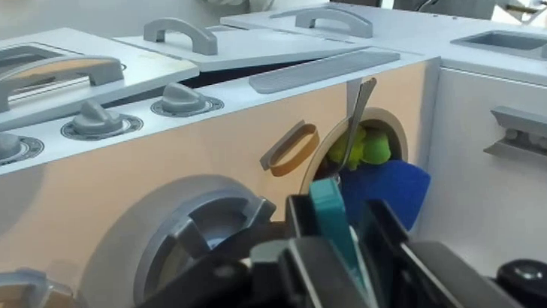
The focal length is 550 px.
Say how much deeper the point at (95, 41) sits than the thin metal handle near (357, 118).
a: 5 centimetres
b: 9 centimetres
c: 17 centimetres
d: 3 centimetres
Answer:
b
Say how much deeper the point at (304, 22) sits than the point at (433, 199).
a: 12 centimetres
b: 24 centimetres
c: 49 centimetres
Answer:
a
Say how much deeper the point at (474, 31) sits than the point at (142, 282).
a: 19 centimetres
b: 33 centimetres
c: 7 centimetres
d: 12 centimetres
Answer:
b
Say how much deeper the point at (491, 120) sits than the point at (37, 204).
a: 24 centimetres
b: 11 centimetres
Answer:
a
